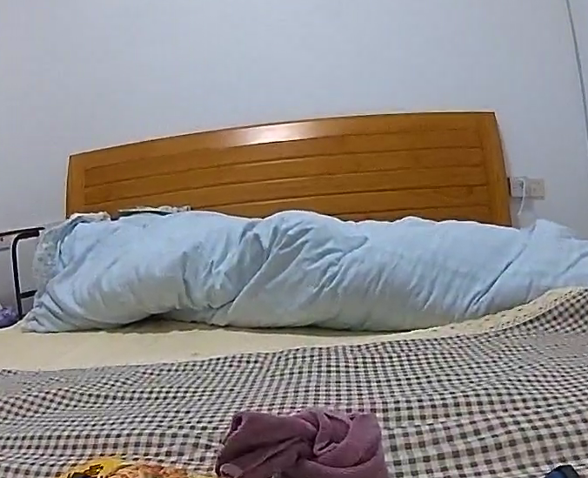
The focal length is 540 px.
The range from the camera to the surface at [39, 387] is 0.74 m.
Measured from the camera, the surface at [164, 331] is 1.20 m away.
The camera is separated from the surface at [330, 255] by 0.98 m.
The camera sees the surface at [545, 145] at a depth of 2.07 m.
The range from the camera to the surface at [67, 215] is 2.14 m.
